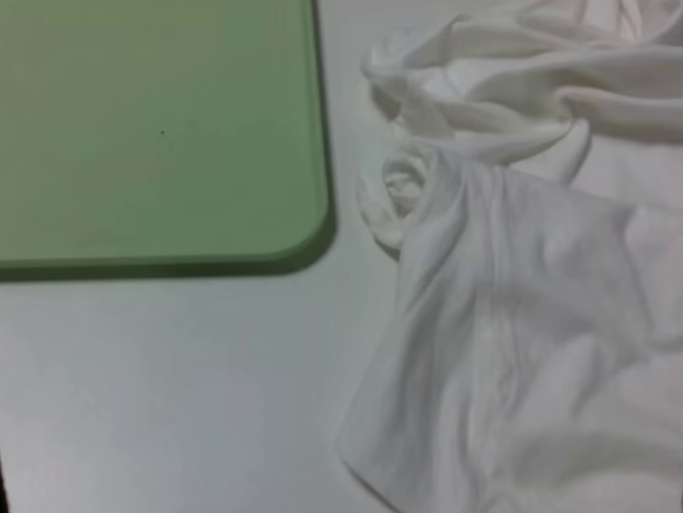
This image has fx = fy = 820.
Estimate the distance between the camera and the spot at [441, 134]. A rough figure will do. Somewhere near 446 mm.
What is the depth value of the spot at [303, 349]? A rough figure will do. 381 mm from the camera.
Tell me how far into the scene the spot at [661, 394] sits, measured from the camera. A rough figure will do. The depth is 379 mm.
